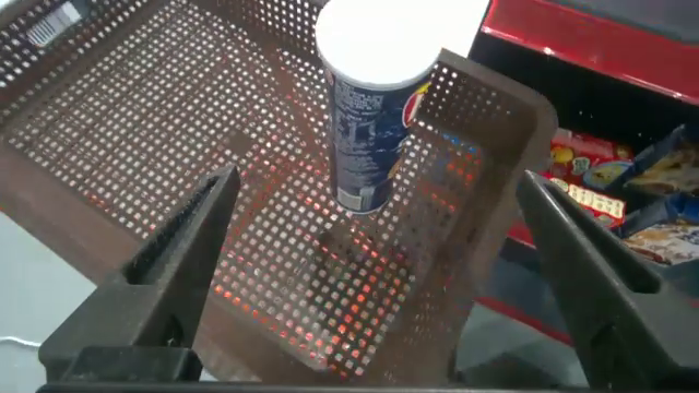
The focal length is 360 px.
I want to know how far the spot at (551,25) is from the camera. Answer in centimeters.

33.9 cm or so.

